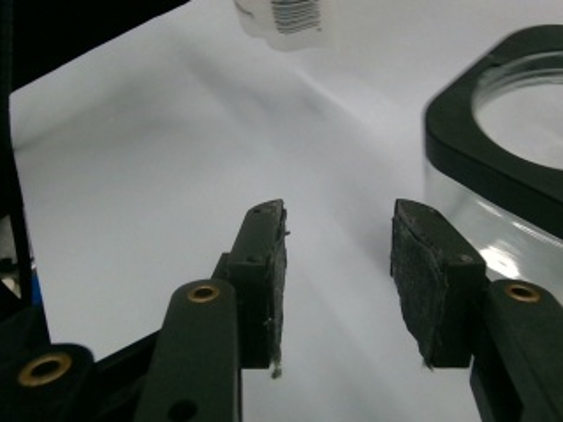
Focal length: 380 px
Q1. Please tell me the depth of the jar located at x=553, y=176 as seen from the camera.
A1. It's 9.8 cm away.

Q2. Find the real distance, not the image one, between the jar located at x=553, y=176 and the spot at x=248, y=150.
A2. ~19.0 cm

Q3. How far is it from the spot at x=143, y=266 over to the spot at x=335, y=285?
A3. My estimate is 11.3 cm.

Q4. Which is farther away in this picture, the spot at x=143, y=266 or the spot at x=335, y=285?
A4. My answer is the spot at x=143, y=266.

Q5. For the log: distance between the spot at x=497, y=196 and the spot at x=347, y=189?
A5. approx 11.1 cm

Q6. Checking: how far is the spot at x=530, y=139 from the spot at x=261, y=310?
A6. Close to 20.1 cm.

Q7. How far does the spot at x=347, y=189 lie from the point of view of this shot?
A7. 21.8 cm, roughly.

